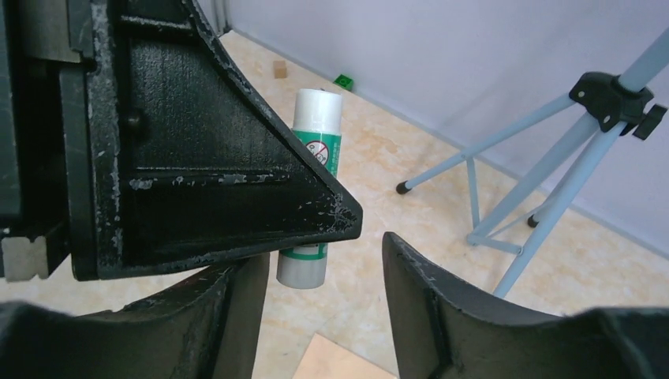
<question>How far apart are the fingertips and the white cap at 316,118? Tell me briefly.</question>
<answer>Approximately 5.4 centimeters.</answer>
